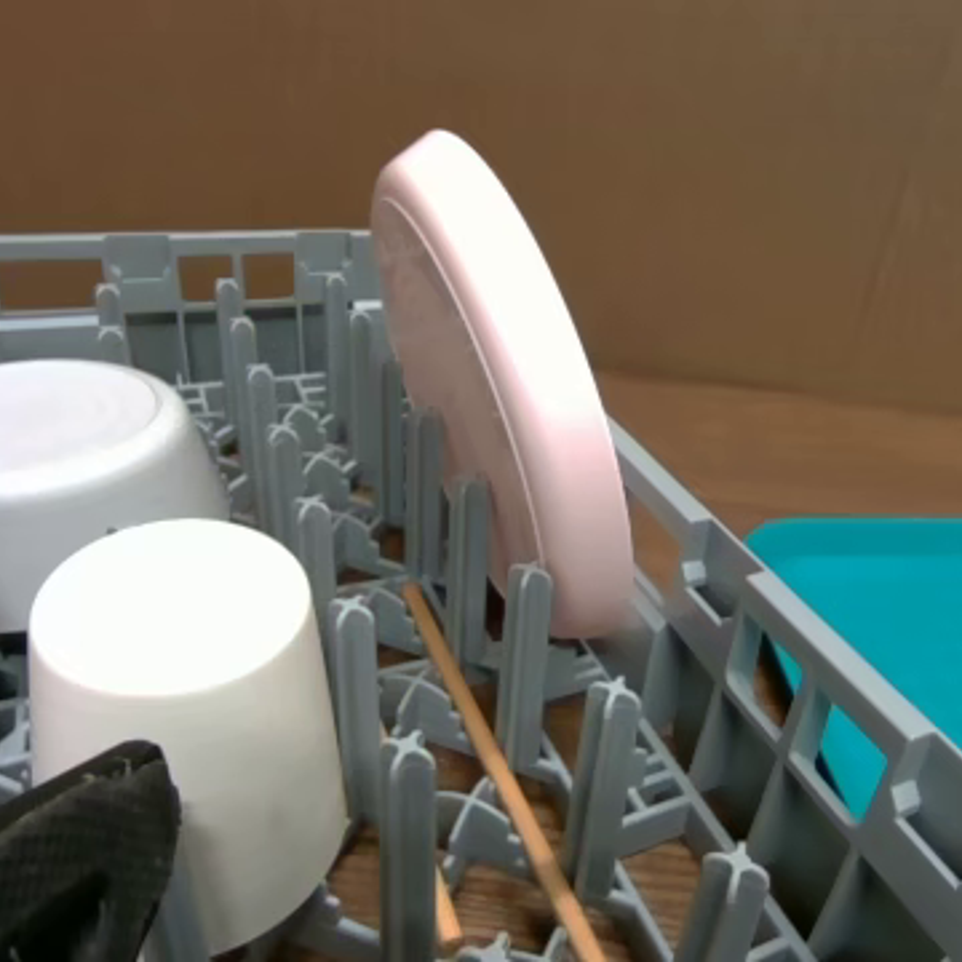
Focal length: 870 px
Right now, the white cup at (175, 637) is 111 mm from the gripper tips.
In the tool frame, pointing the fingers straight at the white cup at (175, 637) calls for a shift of 82 mm to the left and 30 mm down.
